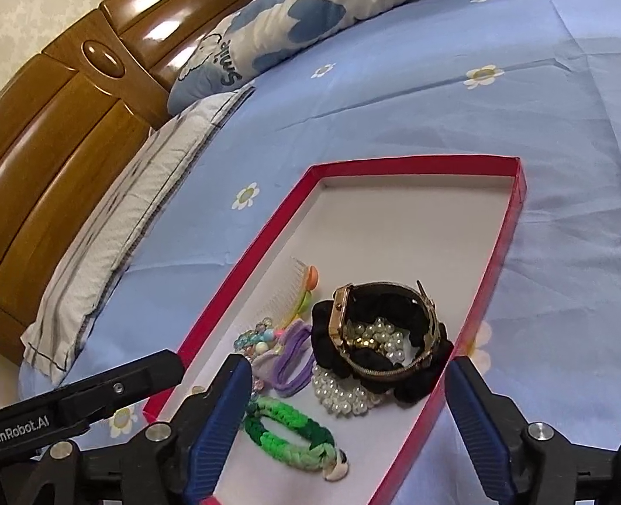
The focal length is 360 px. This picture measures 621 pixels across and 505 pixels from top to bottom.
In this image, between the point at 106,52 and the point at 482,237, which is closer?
the point at 482,237

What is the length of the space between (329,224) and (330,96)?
27.5 cm

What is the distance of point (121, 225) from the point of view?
2.017 feet

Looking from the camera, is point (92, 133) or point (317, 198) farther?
point (92, 133)

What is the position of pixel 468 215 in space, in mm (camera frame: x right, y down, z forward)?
(109, -26, 234)

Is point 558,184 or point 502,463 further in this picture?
point 558,184

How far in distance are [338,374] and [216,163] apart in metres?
0.510

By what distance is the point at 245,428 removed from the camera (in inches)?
8.65

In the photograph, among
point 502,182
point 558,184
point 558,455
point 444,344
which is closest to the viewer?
point 558,455

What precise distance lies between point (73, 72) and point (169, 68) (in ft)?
1.125

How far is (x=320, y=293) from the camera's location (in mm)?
271

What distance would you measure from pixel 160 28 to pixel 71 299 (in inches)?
39.84

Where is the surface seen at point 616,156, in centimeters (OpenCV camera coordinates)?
(21.1, -7.1, 17.8)

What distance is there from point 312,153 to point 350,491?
1.179 feet

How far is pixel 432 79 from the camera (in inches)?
14.74

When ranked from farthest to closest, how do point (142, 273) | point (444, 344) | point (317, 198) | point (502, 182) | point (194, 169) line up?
point (194, 169)
point (142, 273)
point (317, 198)
point (502, 182)
point (444, 344)

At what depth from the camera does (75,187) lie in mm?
864

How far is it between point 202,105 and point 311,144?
0.464 metres

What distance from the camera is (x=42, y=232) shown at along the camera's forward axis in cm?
79.8

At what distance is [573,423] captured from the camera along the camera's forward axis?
0.119m

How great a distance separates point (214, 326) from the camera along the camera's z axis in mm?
302

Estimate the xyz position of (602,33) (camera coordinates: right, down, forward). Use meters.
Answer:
(0.322, -0.259, 0.250)

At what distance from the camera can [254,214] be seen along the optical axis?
1.356 feet
